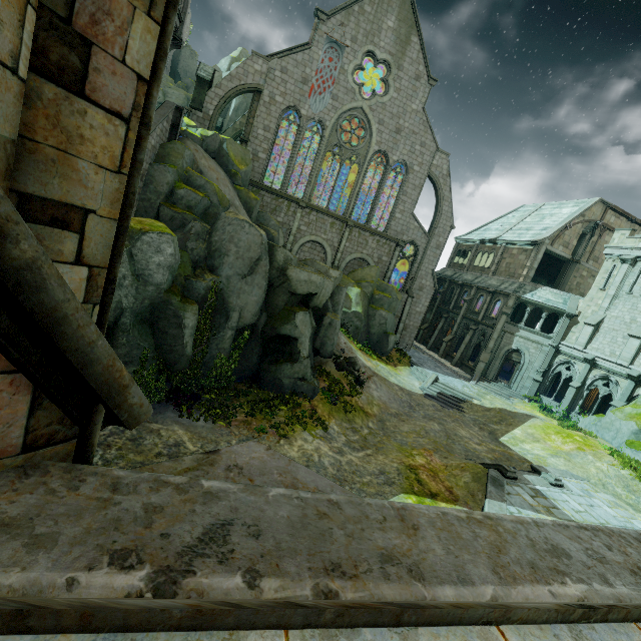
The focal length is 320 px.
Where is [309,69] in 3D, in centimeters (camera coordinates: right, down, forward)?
(-88, -2110, 2695)

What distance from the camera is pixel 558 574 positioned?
2.13 meters

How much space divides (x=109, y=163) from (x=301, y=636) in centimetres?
385

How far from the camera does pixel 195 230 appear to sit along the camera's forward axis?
15023 mm

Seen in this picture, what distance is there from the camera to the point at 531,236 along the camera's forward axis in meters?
32.7

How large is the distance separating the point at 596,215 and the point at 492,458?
1131 inches

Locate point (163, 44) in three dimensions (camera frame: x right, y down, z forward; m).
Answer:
(-1.46, -2.58, 2.99)

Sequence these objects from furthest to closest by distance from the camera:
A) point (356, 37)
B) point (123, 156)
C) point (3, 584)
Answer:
point (356, 37) → point (123, 156) → point (3, 584)

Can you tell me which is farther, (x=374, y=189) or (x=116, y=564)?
(x=374, y=189)

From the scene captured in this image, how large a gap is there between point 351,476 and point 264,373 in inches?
264

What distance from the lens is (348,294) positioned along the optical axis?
28.0 m

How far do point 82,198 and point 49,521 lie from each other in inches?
108

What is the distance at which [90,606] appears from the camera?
1.19m

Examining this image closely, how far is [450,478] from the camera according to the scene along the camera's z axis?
1448cm

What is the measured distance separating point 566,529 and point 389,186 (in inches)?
1531

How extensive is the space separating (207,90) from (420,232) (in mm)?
22775

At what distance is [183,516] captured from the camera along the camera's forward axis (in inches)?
63.6

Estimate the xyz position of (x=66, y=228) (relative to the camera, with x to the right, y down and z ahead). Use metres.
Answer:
(-2.34, -0.85, 2.96)

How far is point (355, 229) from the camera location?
31156 mm

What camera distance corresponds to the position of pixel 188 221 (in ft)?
58.5

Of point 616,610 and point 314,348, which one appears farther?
point 314,348

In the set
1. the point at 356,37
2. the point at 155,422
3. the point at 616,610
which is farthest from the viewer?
the point at 356,37

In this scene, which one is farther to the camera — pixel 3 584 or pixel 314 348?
pixel 314 348
